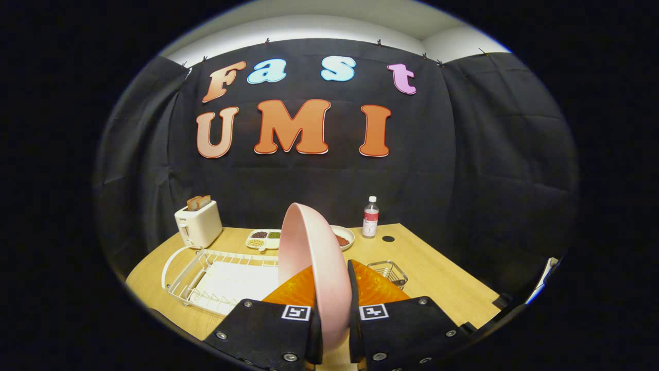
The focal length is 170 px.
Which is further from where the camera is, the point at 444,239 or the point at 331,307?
the point at 444,239

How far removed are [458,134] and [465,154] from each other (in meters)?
0.14

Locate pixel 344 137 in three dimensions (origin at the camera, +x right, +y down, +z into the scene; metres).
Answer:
(0.061, -0.295, 0.753)

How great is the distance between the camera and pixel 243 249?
1.668ft

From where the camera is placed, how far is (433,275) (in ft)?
1.21

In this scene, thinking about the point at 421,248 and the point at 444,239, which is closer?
the point at 421,248

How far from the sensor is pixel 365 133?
0.76 m

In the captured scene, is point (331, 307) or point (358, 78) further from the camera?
point (358, 78)

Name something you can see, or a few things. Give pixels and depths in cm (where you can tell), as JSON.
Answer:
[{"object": "wooden table", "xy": [443, 288], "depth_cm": 30.1}, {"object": "pink plate", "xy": [317, 268], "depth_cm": 9.3}, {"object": "clear plastic bottle", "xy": [369, 217]}, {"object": "white toaster", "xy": [198, 224], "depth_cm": 44.1}, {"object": "small wire basket", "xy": [388, 271]}, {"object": "white wire dish rack", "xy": [216, 278]}]

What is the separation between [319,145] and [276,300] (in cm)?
74.7

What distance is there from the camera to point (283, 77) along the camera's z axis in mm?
647

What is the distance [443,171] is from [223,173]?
1.18 m

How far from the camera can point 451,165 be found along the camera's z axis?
2.608 feet

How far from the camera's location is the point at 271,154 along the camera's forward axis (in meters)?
0.73

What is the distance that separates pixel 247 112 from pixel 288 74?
12.23 inches

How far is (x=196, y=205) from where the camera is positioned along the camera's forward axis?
481 millimetres

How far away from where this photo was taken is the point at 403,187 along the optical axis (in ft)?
2.75

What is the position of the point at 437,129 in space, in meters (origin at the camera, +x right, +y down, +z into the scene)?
(0.607, -0.411, 0.763)
